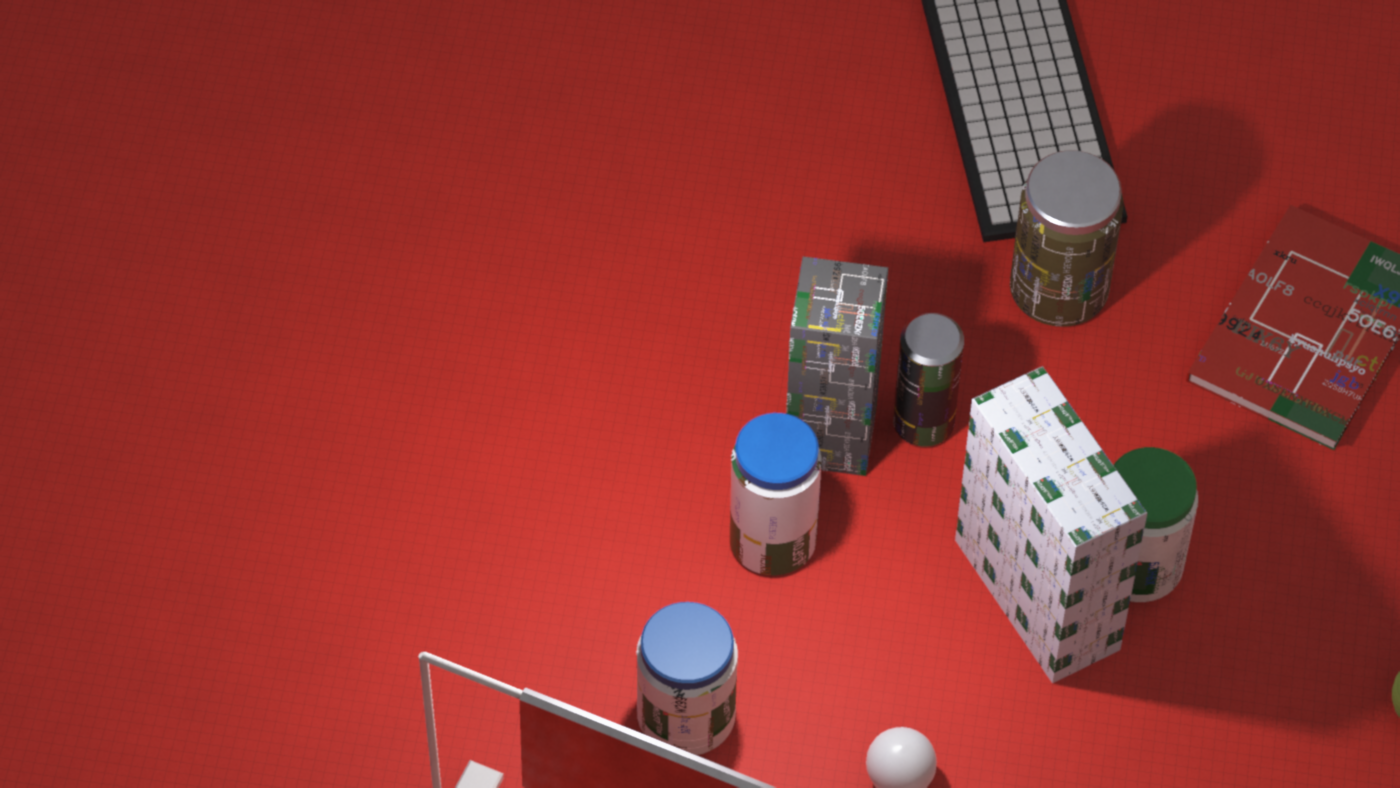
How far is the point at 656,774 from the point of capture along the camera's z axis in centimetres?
286.6

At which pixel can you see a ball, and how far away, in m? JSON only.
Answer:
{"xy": [901, 759], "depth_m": 3.147}

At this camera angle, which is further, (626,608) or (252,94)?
(252,94)

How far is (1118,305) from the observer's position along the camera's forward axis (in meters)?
3.45

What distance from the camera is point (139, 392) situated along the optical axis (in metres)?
3.40

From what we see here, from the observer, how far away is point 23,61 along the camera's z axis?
11.780ft

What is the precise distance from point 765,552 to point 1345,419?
521mm

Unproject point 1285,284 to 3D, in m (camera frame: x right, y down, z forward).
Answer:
(0.512, -0.096, 3.449)

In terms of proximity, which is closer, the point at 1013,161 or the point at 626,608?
the point at 626,608

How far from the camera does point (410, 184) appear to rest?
351.9 centimetres

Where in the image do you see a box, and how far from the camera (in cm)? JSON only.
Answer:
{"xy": [1048, 524], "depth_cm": 309.8}

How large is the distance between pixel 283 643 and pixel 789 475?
0.45 meters

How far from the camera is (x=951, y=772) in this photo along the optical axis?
3.20m

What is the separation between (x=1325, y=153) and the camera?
11.633 ft

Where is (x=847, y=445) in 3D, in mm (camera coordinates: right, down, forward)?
(124, 43, 3319)

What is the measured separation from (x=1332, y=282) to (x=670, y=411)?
0.59 m

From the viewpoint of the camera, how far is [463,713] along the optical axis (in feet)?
10.59

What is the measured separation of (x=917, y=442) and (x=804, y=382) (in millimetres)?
160
